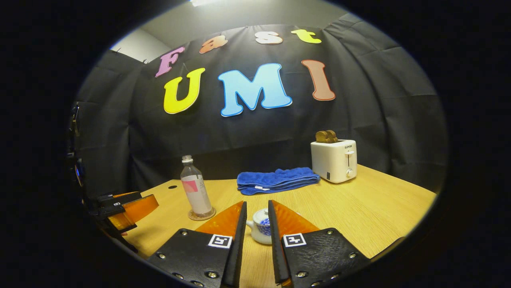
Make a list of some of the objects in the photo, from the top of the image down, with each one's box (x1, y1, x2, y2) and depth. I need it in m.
- blue letter M: [218, 63, 292, 117]; 0.618 m
- yellow letter U: [163, 68, 205, 114]; 0.649 m
- white toaster: [311, 140, 357, 183]; 0.382 m
- clear plastic bottle: [180, 155, 214, 217]; 0.291 m
- blue towel: [237, 167, 320, 195]; 0.496 m
- blue and white teapot: [246, 208, 271, 244]; 0.177 m

